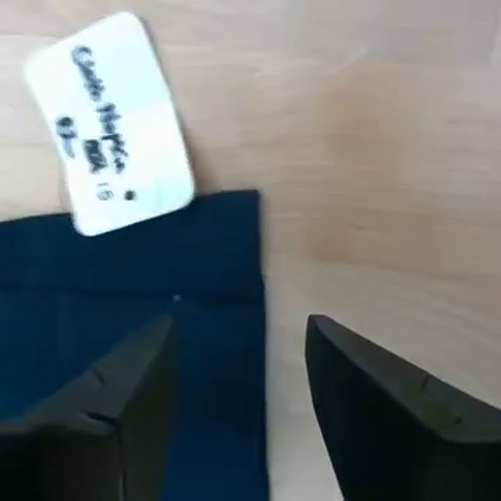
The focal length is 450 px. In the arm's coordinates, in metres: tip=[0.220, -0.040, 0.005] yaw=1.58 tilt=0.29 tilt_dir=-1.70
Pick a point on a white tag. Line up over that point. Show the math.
White tag: at (110, 123)
Going straight down, the gripper lands at: (255, 310)
Gap right in the picture: about -0.041 m
Gap up in the picture: about 0.047 m
Picture right, in the arm's axes = (cos(yaw), sin(yaw)) = (cos(1.58), sin(1.58)) = (-0.009, 1.000)
Picture up, in the arm's axes = (-sin(yaw), cos(yaw)) = (-1.000, -0.009)
Move = gap right * picture right + gap up * picture up = -0.041 * (-0.009, 1.000) + 0.047 * (-1.000, -0.009) = (-0.047, -0.041) m
Target = tip + move = (0.220, -0.040) + (-0.047, -0.041) = (0.173, -0.081) m
Distance to move = sqrt((-0.047)^2 + (-0.041)^2) = 0.062 m
Lined up before the move (within 0.02 m)? 0.062 >= 0.02, so no
